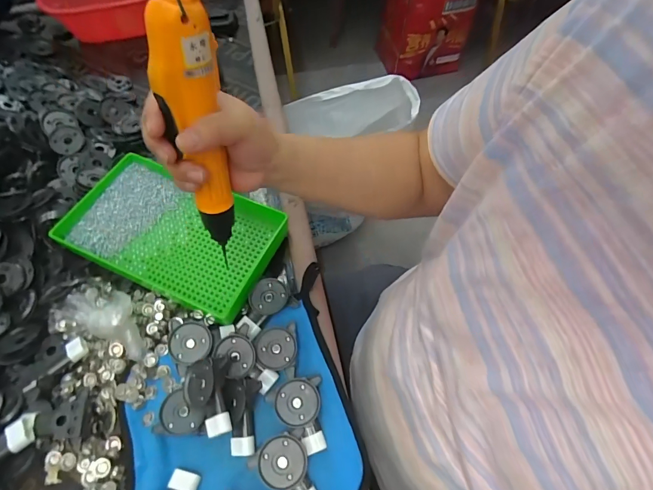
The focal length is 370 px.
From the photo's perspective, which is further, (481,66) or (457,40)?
(481,66)

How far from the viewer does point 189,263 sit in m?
0.435

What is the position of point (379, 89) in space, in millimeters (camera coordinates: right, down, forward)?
(113, -335, 814)

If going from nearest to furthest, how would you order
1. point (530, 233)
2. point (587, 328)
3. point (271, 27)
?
point (587, 328)
point (530, 233)
point (271, 27)

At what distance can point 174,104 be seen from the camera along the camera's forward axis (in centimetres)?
23.9

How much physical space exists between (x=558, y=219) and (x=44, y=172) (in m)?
0.553

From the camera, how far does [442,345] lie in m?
0.313

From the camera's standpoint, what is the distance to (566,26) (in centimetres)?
24.3

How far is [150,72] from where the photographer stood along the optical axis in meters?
0.229

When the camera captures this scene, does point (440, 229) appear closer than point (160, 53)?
No

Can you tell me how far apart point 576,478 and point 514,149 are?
0.205 m

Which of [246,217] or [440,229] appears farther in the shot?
[246,217]

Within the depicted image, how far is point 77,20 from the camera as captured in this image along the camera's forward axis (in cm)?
67.3

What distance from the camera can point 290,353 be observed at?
1.203 feet

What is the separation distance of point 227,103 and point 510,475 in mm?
332

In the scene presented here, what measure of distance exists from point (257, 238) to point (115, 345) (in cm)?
19.6

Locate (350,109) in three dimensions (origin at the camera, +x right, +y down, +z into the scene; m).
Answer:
(0.054, -0.307, 0.848)

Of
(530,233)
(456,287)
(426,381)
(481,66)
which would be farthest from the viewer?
(481,66)

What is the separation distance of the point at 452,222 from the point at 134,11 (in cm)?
70.6

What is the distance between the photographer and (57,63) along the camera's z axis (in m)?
0.672

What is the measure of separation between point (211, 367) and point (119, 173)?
0.994ft

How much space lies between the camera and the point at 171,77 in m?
0.226

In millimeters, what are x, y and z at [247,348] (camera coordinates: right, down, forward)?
(-79, 103, 361)
